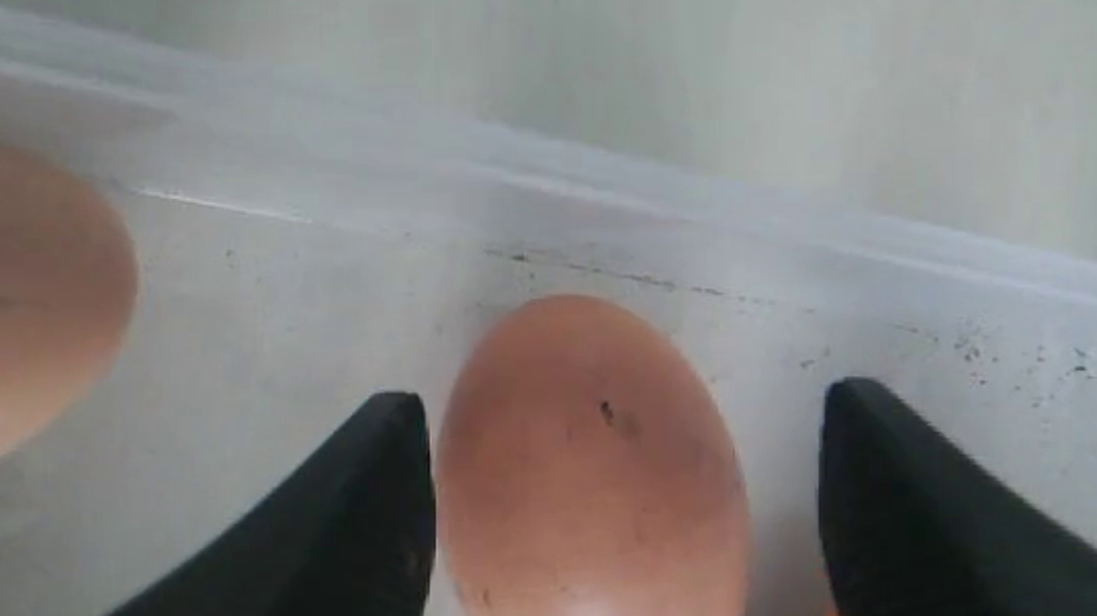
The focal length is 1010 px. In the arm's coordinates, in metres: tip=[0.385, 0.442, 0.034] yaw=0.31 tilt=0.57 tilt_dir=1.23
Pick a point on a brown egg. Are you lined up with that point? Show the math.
Brown egg: at (588, 475)
Going straight down, the gripper lands at: (619, 458)
Gap right in the picture ~ -0.004 m
Gap up in the picture ~ -0.002 m
Picture right, in the arm's axes = (cos(yaw), sin(yaw)) = (cos(0.31), sin(0.31)) = (0.952, 0.305)
Picture up, in the arm's axes = (-sin(yaw), cos(yaw)) = (-0.305, 0.952)
Move = gap right * picture right + gap up * picture up = -0.004 * (0.952, 0.305) + (-0.002) * (-0.305, 0.952) = (-0.003, -0.003) m
Target = tip + move = (0.385, 0.442) + (-0.003, -0.003) = (0.382, 0.439) m
Length of the move = sqrt((-0.003)**2 + (-0.003)**2) = 0.004 m
Lined up (within 0.02 m)? 0.004 < 0.02, so yes
